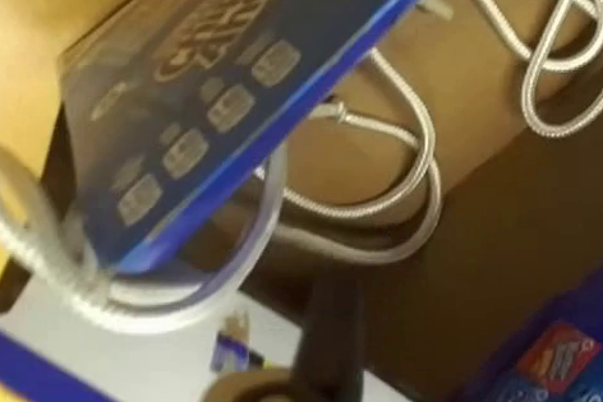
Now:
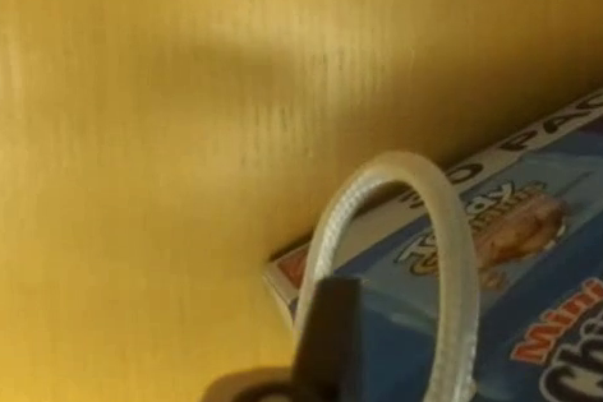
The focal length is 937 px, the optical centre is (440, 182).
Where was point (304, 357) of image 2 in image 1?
on the gripper
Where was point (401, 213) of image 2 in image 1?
out of view
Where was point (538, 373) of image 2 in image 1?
[162, 62]
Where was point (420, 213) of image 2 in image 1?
out of view
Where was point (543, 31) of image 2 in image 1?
out of view
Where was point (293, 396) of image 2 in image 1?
on the gripper
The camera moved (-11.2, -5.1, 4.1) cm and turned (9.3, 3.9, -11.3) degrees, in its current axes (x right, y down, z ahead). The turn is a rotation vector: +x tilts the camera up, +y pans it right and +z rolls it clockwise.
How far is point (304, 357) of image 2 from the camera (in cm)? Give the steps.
In image 1: it moves with the camera, so can't triangulate
Depth: about 12.8 cm
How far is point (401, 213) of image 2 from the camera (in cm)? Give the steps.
In image 1: out of view, so can't triangulate
Depth: about 33.0 cm
